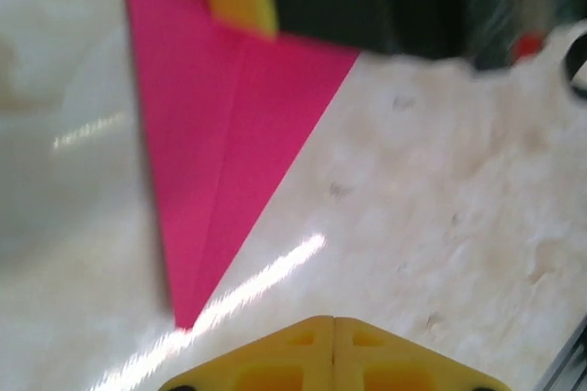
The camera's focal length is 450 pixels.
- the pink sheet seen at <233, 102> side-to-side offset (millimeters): left 34
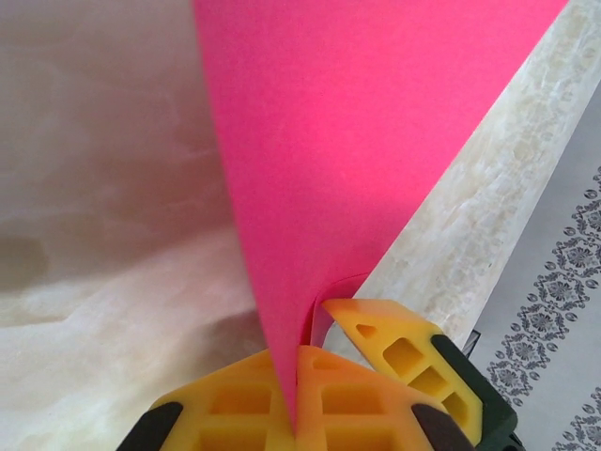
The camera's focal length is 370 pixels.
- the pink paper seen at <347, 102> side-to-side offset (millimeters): right 17
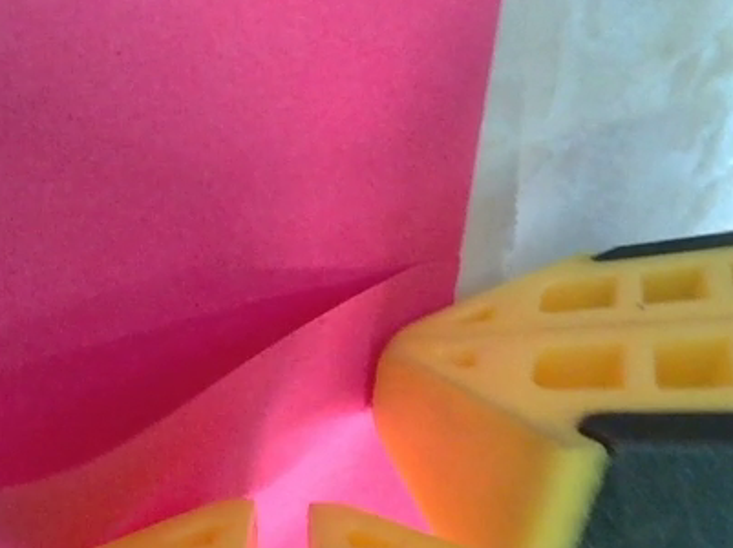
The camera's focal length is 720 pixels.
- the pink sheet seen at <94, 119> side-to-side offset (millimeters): left 19
